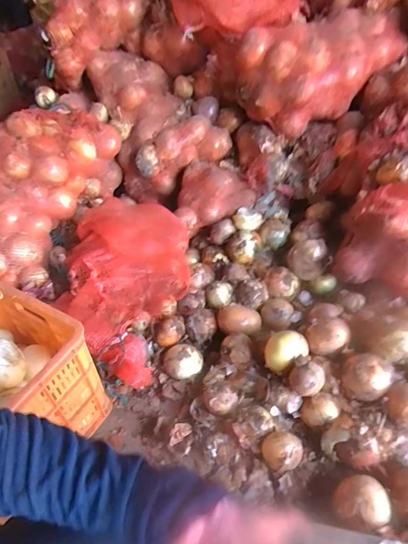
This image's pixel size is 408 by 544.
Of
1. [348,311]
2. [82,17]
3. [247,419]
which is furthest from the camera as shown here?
[82,17]

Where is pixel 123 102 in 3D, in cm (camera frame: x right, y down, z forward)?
(-31.1, -62.6, 147.1)

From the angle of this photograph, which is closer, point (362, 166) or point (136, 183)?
point (362, 166)

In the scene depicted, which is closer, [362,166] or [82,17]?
[362,166]

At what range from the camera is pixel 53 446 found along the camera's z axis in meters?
0.32

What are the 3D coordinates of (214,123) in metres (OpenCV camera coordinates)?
(0.032, -0.530, 1.453)

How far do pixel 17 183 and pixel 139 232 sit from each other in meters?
0.41

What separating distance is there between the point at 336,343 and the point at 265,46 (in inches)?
36.53

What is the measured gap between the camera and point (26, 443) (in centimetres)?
31.3

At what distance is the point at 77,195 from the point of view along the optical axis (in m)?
1.27

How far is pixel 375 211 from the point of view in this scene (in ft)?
3.28

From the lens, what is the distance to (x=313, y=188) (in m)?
1.24

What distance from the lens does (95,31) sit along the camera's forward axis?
136.4 centimetres

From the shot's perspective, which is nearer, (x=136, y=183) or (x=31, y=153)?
(x=31, y=153)

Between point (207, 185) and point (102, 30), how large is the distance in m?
0.65

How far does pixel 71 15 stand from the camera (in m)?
1.46

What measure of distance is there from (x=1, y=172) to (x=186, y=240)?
0.62 m

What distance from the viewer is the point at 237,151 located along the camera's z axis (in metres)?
1.39

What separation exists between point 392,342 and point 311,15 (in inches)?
47.46

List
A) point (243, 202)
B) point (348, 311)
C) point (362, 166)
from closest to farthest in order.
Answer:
point (348, 311), point (362, 166), point (243, 202)

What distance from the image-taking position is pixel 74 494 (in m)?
0.29

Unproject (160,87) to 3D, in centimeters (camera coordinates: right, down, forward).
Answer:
(-17.2, -69.1, 151.6)

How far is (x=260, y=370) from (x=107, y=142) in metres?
0.93
